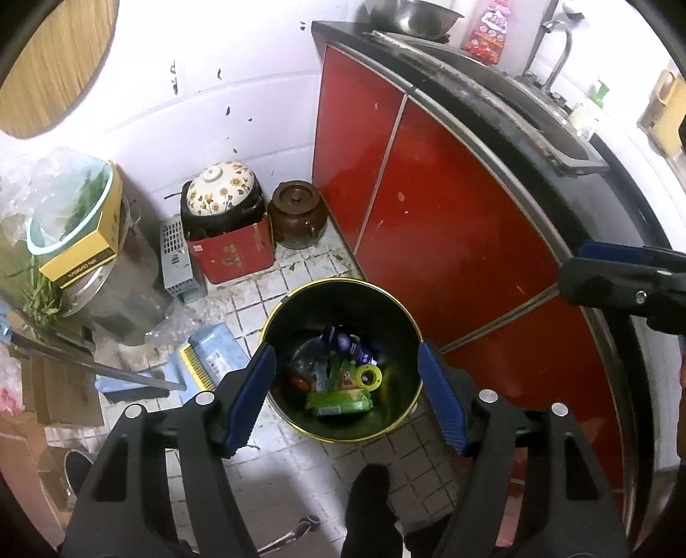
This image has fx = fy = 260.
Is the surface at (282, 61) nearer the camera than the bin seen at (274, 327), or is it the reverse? The bin seen at (274, 327)
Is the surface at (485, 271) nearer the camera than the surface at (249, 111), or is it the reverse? The surface at (485, 271)
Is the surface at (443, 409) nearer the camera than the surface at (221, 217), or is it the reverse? The surface at (443, 409)
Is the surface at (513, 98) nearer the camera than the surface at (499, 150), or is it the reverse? The surface at (499, 150)
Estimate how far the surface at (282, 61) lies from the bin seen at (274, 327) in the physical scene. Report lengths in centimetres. 69.6 cm
